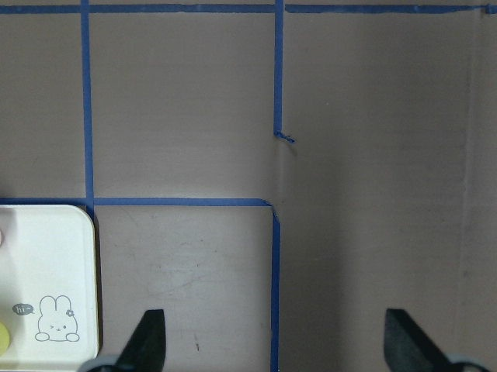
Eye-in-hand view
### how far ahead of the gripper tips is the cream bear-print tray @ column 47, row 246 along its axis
Around 30.2 cm

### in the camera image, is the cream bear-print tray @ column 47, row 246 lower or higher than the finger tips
Higher

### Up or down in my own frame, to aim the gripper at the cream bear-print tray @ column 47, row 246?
Down

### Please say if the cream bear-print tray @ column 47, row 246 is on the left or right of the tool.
Left

